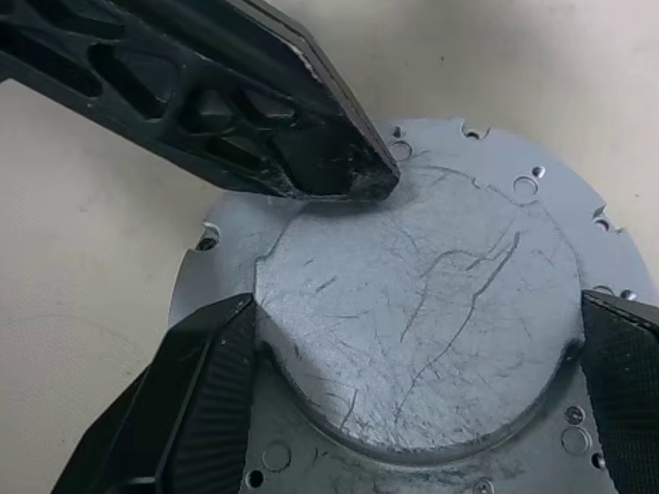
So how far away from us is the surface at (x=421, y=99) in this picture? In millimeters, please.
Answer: 154 mm or so.
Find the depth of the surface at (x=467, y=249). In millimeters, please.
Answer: I'd estimate 100 mm.
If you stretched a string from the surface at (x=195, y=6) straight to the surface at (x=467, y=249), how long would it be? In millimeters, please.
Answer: The distance is about 60 mm.
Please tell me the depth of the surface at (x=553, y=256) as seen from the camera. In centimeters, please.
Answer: 9.9 cm, roughly.
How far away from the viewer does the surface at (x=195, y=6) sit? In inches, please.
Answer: Its depth is about 2.7 in.
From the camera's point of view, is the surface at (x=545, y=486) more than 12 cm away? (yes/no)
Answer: No.
